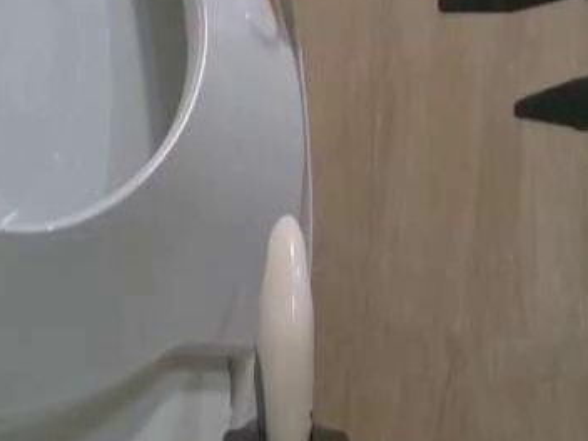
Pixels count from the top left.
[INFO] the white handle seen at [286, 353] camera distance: 174 mm.
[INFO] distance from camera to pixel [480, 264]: 566 mm.
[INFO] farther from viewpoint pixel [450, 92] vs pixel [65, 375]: Pixel [450, 92].
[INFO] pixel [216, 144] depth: 289 mm.
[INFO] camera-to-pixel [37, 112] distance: 299 mm.
